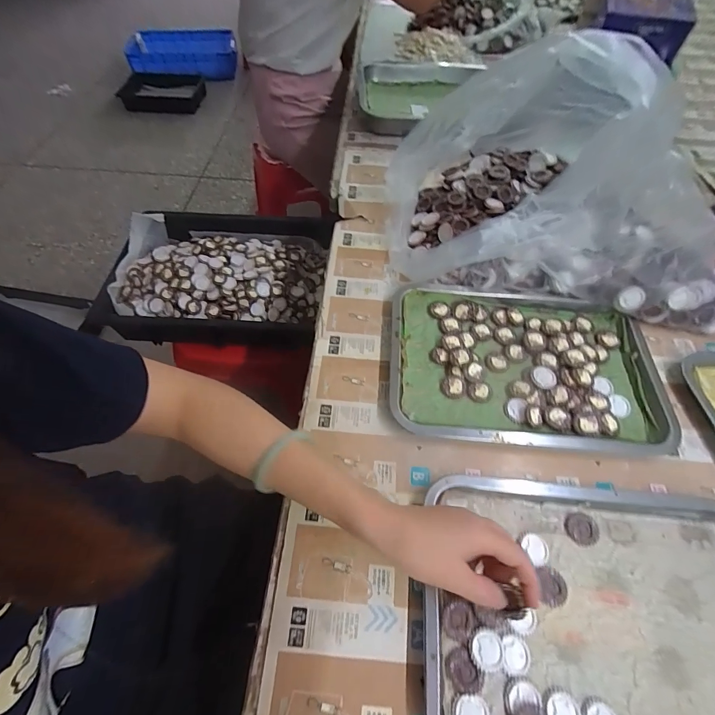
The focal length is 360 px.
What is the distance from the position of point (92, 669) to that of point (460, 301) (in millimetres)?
596

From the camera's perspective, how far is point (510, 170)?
56.9 cm

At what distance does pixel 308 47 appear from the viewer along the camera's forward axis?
0.94m

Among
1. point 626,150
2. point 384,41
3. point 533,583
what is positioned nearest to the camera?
point 533,583

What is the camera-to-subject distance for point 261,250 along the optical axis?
0.78 metres

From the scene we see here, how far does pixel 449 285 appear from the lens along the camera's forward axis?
0.49 metres

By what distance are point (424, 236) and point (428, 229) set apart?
0.48 inches

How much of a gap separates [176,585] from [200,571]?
0.03 m

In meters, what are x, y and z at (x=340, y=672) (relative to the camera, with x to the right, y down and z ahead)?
(-0.014, 0.252, 0.292)

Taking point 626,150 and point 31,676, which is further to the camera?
point 626,150

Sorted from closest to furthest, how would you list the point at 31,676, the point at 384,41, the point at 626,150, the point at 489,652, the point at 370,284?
the point at 31,676
the point at 489,652
the point at 626,150
the point at 370,284
the point at 384,41

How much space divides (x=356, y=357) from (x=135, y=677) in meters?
0.42

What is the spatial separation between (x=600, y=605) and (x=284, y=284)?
25.93 inches

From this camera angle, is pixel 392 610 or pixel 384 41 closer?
pixel 392 610

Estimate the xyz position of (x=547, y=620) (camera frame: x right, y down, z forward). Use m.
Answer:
(0.163, 0.226, 0.314)

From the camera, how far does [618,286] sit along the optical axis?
1.510 feet

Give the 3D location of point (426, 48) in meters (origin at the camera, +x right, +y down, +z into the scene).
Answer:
(0.171, -0.773, 0.913)

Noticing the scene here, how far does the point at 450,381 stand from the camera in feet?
1.39

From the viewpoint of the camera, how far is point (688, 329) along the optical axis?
0.48 metres

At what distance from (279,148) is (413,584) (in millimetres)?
1225

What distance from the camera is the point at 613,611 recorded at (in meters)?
0.32

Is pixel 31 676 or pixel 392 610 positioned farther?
pixel 392 610

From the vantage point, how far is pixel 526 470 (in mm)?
390
